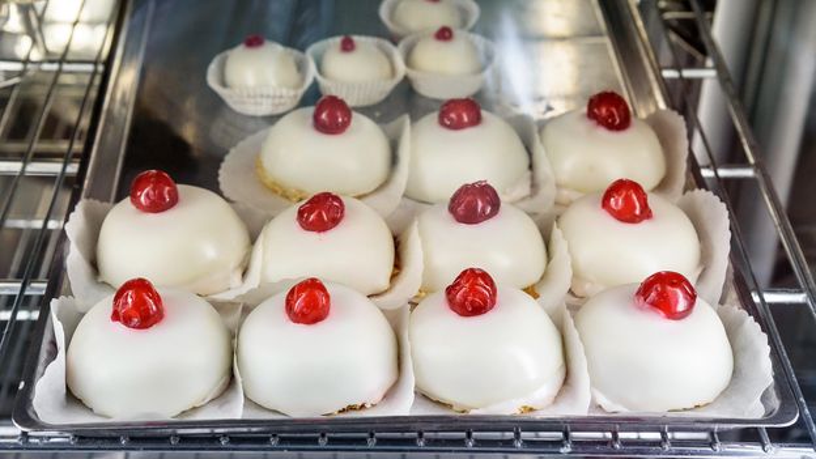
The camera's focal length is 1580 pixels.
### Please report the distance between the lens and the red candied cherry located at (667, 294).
roughly 698 mm

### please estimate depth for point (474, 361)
roughly 690 mm

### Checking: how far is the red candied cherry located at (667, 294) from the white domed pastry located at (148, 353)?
roughly 229 mm

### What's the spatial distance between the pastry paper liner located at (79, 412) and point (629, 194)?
roughly 280 mm

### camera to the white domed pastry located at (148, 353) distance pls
roughly 686 mm

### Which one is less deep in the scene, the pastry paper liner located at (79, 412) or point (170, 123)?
the pastry paper liner located at (79, 412)

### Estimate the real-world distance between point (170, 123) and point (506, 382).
roughly 316 mm

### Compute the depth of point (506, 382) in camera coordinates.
roughly 692 mm

